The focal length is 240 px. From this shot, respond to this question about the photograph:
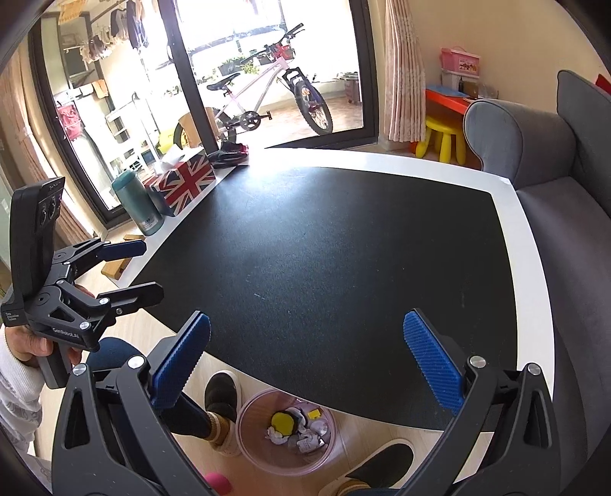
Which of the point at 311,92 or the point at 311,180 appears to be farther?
the point at 311,92

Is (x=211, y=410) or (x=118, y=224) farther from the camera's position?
(x=118, y=224)

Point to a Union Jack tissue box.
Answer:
[183, 183]

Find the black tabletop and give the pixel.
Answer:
(344, 248)

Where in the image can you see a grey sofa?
(554,229)

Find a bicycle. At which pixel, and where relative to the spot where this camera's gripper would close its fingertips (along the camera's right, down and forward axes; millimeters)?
[251, 120], offset (-381, -935, 1325)

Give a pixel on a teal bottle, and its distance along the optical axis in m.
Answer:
[138, 206], 0.419 m

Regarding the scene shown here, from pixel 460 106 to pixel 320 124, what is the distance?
41.49 inches

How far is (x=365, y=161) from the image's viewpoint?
0.514 m

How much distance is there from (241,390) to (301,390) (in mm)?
525

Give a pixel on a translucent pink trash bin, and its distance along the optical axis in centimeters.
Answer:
(252,439), 39.5 centimeters

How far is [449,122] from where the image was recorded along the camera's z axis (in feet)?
3.526

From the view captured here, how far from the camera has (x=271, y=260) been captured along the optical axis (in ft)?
1.162

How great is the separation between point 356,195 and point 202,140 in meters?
1.238

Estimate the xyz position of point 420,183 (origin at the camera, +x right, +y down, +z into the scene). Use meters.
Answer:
(0.235, -0.131, 0.426)

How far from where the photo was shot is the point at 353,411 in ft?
0.640

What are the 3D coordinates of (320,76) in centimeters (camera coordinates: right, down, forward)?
(11.7, -132.8, 147.4)

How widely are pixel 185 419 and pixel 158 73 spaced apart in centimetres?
320.0

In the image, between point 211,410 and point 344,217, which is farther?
point 211,410

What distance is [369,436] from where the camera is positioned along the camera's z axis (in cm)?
46.8

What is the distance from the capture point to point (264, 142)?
5.205ft

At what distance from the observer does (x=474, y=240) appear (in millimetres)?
308

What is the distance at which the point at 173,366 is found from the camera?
7.1 cm
